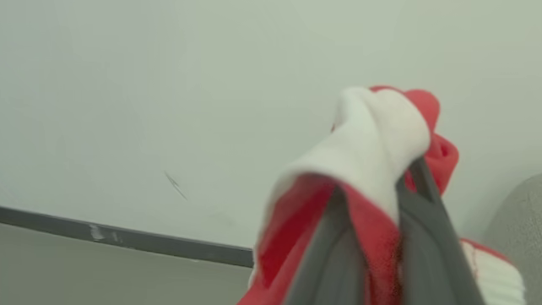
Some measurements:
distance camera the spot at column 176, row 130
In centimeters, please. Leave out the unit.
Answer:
75.6
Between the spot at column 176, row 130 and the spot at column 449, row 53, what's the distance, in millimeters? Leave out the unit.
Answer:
466
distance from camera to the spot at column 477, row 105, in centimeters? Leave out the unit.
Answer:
53.0
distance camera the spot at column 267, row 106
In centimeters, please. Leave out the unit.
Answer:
66.6
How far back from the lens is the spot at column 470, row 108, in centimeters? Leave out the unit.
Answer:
53.7
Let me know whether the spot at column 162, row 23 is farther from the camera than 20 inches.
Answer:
yep
